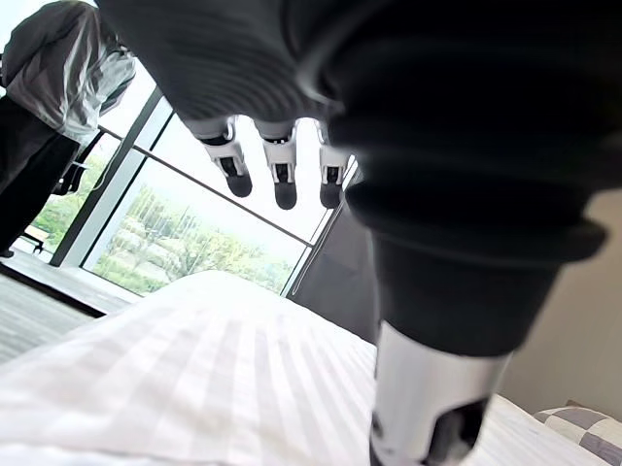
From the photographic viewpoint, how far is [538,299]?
0.060m

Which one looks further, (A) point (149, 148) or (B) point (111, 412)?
(A) point (149, 148)

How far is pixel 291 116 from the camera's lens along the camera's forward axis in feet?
0.289

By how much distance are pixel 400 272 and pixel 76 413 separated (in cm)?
18.0

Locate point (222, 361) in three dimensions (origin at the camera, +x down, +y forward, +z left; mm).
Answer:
(114, 280, 92)

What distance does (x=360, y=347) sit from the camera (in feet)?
2.298

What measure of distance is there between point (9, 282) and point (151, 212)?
0.801 m

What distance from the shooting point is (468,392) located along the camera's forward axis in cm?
6.5

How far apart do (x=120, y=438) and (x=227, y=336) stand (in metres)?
0.212

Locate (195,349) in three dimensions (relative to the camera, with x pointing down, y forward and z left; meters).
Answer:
(0.102, 0.279, 0.117)

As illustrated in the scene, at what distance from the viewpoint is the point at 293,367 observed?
35.8cm

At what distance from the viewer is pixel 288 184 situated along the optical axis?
7.30 inches

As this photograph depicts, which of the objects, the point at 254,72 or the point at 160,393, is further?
the point at 160,393

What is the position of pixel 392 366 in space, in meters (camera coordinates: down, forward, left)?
(0.030, 0.072, -0.018)

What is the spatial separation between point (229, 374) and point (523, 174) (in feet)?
0.900

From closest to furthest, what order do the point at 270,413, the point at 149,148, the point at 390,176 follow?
the point at 390,176 → the point at 270,413 → the point at 149,148

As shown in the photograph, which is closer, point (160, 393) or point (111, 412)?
point (111, 412)

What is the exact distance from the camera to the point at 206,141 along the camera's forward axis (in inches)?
4.96

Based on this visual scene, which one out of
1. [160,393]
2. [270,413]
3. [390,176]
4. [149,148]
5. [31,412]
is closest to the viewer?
[390,176]

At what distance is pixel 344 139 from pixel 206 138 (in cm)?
8.2

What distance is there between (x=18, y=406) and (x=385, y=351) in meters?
0.176

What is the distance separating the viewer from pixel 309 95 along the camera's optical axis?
2.84 inches

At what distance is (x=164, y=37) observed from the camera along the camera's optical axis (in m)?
0.066
